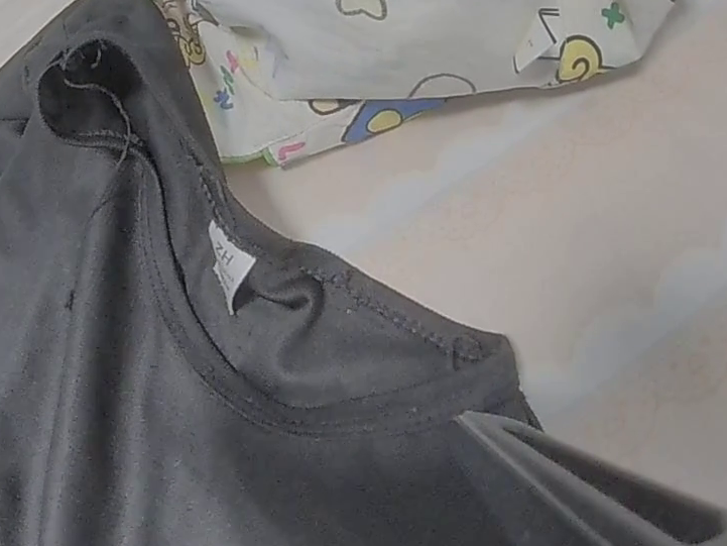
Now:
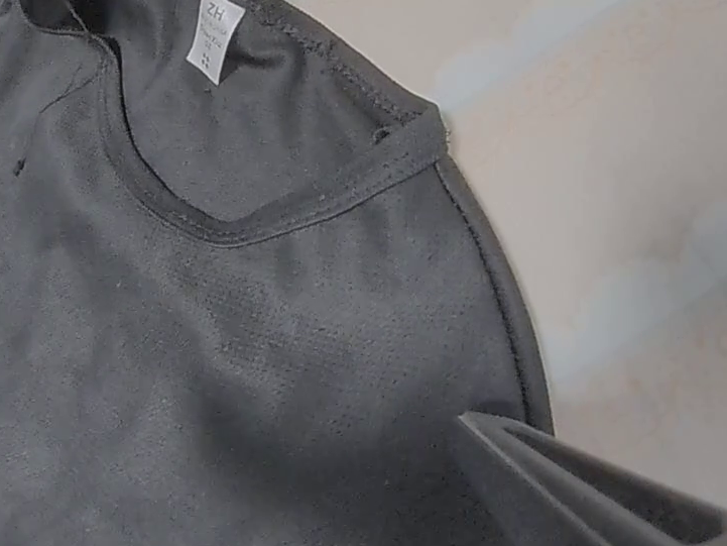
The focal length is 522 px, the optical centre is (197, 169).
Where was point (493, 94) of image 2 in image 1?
[638, 374]
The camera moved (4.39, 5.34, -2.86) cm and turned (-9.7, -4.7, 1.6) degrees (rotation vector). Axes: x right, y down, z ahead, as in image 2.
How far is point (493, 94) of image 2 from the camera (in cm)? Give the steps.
In image 1: (638, 374)
Lens distortion: too large to triangulate
Depth ≈ 13.3 cm
